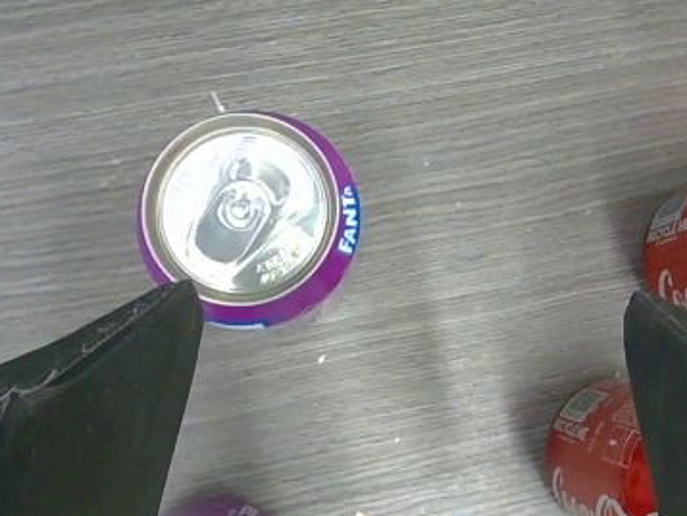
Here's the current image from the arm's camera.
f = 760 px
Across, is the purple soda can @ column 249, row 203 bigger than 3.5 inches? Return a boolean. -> False
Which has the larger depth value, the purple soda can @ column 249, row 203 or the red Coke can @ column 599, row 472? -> The red Coke can
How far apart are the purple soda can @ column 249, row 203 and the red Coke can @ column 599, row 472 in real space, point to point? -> Around 5 inches
